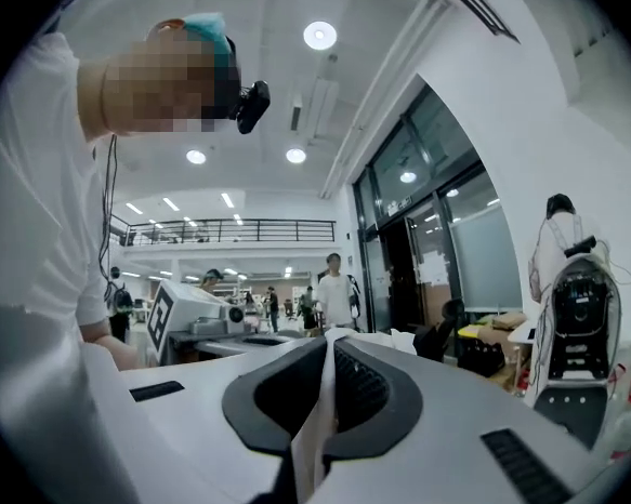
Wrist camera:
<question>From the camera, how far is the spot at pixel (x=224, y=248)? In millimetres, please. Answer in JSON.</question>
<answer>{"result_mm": 4659}</answer>
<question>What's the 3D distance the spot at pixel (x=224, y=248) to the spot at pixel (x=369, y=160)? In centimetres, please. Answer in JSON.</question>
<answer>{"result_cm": 480.8}</answer>
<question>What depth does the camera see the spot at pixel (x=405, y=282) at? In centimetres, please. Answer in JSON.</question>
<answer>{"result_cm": 287.1}</answer>
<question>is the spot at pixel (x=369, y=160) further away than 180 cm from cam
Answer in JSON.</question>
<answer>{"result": true}</answer>
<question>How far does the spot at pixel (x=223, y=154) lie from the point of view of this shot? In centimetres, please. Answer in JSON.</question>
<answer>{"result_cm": 488.2}</answer>
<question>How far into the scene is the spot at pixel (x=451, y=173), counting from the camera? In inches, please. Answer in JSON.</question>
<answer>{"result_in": 68.6}</answer>
